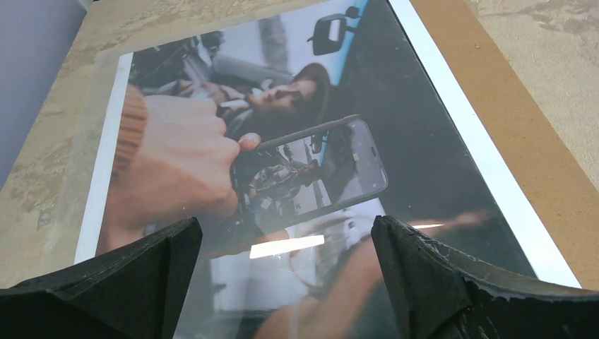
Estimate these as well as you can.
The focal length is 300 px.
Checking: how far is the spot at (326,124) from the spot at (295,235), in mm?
88 millimetres.
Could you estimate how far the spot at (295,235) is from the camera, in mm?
194 millimetres.
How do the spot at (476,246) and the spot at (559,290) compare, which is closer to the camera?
The spot at (559,290).
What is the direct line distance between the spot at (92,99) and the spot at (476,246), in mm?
355 millimetres.
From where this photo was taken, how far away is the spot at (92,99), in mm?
300 millimetres.
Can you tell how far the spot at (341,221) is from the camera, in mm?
193 millimetres.
